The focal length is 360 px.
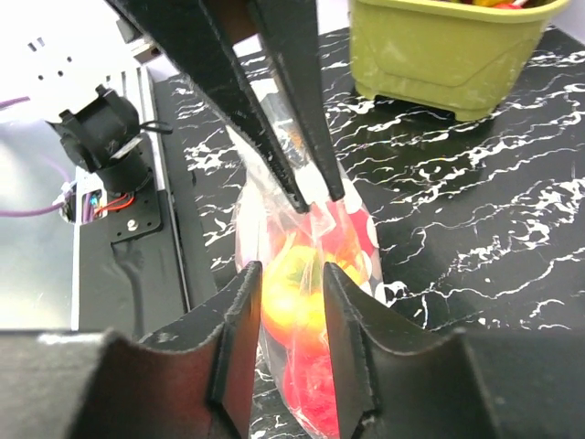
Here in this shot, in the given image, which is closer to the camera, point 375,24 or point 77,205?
point 375,24

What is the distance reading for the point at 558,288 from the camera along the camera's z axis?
14.97 inches

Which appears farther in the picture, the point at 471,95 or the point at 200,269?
the point at 471,95

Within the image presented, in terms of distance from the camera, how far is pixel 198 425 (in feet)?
0.200

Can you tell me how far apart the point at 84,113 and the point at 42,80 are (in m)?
0.046

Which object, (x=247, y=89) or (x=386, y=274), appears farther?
(x=386, y=274)

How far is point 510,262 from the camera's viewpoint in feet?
1.319

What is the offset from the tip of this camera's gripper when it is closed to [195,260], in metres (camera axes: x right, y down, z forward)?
(-0.123, 0.026, 0.294)

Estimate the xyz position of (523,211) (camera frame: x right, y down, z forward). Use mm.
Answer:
(280, -14, 438)

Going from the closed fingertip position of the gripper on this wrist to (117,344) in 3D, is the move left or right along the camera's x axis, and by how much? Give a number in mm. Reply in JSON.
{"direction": "left", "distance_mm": 16}

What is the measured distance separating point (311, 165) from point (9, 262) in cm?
51.2

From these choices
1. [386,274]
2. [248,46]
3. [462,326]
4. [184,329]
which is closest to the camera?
[184,329]

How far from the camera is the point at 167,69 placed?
27.50 inches

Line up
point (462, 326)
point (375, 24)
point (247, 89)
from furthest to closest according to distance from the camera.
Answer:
point (375, 24), point (462, 326), point (247, 89)

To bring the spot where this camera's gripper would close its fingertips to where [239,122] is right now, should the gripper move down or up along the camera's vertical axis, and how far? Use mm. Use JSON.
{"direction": "up", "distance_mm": 52}

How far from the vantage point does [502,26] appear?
1.297 feet

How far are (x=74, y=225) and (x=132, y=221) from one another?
3.74 inches

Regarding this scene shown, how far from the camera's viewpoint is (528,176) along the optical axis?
466 mm

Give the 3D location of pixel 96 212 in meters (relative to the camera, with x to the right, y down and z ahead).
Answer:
(-0.278, -0.015, 0.495)

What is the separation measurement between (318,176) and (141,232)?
390mm

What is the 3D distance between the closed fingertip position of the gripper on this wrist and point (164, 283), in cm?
32.3

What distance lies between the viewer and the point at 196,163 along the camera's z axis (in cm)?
53.7

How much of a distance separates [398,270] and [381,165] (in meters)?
0.161

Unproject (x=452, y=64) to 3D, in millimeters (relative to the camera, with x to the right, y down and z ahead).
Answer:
(203, -205, 459)

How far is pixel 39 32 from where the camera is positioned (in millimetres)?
339

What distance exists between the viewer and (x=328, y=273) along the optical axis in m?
0.130

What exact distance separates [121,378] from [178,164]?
0.538 metres
